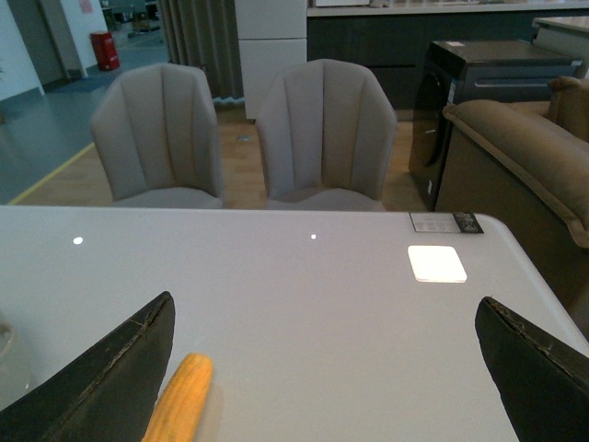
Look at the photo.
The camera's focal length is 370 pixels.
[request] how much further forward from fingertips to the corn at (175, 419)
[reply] Something like 14.1 centimeters.
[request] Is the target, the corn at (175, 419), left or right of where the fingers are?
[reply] left
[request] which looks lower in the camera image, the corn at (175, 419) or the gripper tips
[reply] In the camera image, the corn at (175, 419) appears lower than the gripper tips.
